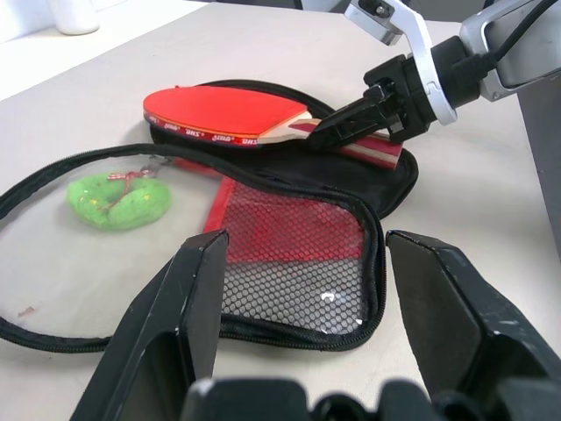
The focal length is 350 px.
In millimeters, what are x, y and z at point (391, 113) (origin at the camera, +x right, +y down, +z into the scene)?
(82, -73, 255)

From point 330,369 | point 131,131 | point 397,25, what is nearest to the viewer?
point 330,369

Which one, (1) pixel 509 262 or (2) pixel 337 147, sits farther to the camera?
(2) pixel 337 147

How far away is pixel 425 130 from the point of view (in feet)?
0.83

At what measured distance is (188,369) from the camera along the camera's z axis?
6.5cm

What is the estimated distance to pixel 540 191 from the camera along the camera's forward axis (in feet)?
0.92

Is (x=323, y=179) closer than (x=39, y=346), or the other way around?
(x=39, y=346)

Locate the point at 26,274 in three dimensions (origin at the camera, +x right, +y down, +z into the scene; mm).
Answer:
(-163, 40, 220)

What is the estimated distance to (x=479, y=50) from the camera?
0.22m

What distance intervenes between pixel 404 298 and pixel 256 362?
0.369 feet

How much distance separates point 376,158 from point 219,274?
0.23 meters

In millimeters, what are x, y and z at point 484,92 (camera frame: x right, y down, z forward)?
(138, -81, 231)

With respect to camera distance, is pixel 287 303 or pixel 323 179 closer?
pixel 287 303

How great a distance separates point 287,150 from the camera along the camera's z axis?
311mm

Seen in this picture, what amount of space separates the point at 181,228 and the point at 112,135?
15.8 cm

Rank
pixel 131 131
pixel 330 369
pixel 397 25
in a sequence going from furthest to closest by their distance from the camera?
pixel 131 131, pixel 397 25, pixel 330 369

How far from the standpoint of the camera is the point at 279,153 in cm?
31.0

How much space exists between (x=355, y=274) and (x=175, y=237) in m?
0.12

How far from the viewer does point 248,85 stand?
411mm

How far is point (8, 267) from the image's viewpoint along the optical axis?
223 mm

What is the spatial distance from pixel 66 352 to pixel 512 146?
39.3 centimetres

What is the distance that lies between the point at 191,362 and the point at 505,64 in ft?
0.82

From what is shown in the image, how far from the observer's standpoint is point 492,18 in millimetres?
212
